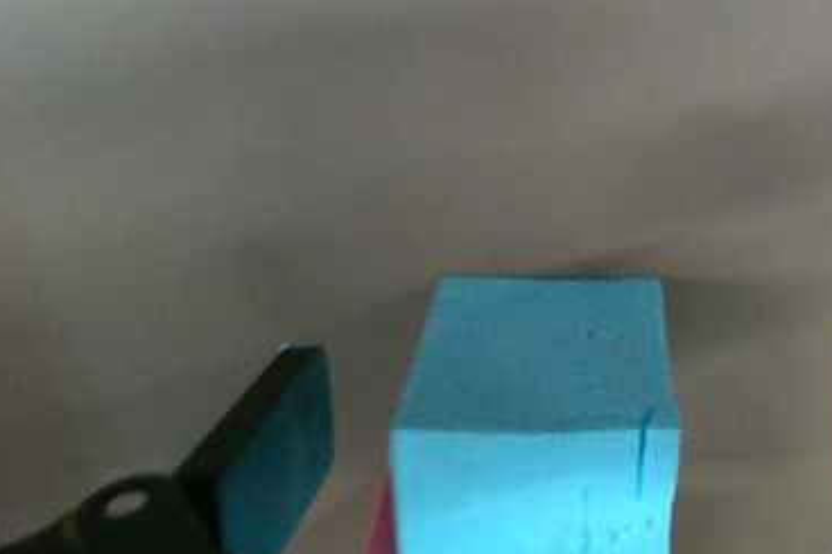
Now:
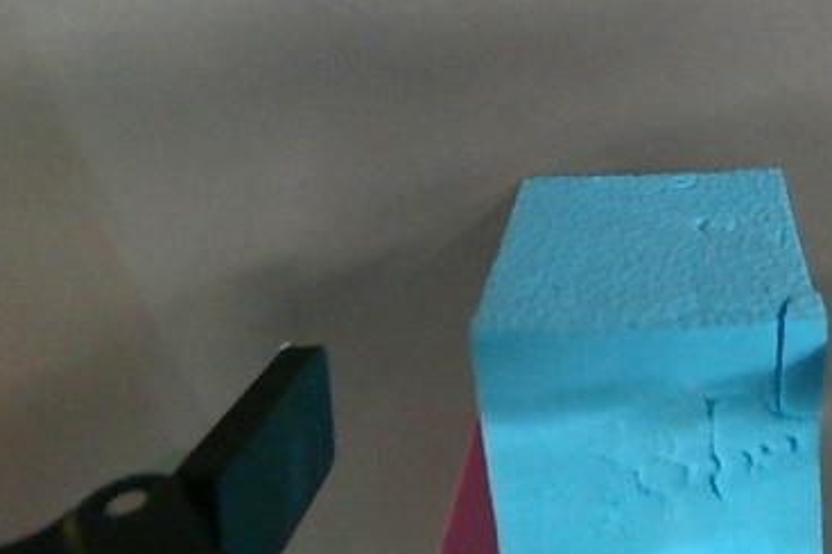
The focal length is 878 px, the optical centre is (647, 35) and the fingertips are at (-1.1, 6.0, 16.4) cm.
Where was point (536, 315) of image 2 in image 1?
[448, 413]
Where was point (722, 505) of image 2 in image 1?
out of view
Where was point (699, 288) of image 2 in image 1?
[582, 393]
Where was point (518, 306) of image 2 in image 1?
[434, 404]
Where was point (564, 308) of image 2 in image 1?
[471, 407]
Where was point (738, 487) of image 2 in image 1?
out of view
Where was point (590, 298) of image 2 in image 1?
[493, 399]
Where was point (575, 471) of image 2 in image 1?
[471, 544]
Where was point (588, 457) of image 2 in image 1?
[483, 533]
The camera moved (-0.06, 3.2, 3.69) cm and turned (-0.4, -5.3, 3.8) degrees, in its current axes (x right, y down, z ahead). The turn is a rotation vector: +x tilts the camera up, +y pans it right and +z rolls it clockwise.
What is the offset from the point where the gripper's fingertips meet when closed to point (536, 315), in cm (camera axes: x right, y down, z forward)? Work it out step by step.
In image 1: (448, 413)
Lens distortion: small
Corrected for the turn = (448, 413) rotated by (0.4, 5.3, -3.8) degrees = (557, 410)
Parallax in y = 410 − 315 = 95 px
Pixels from centre = 410 − 35 = 375 px
Depth = (focal length × move down − pixels from centre × move ahead) ÷ parallax = (878 × 3.2 − 375 × 3.69) ÷ 95 = (2809.6 − 1383.75) ÷ 95 = 1425.85 ÷ 95 = 15.0 cm
Right of the camera = (x − centre x) × depth ÷ focal length = (536 − 647) × 15.0 ÷ 878 = -1.9 cm
Down from the camera = (y − centre y) × depth ÷ focal length = (315 − 35) × 15.0 ÷ 878 = 4.8 cm
Offset = (right, down, depth) − fingertips = (-1.9, 4.8, 15.0) − (-1.1, 6.0, 16.4) = (-0.8, -1.2, -1.4) cm
Between the fingers? maybe
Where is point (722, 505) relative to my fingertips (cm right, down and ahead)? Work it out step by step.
In image 1: out of view, so can't triangulate
Depth by eye ≈ 14.6 cm
Right of the camera = (x − centre x) × depth ÷ focal length = (722 − 647) × 14.6 ÷ 878 = 1.2 cm
Down from the camera = (y − centre y) × depth ÷ focal length = (505 − 35) × 14.6 ÷ 878 = 7.8 cm
Offset = (right, down, depth) − fingertips = (1.2, 7.8, 14.6) − (-1.1, 6.0, 16.4) = (2.3, 1.8, -1.8) cm
Between the fingers? maybe
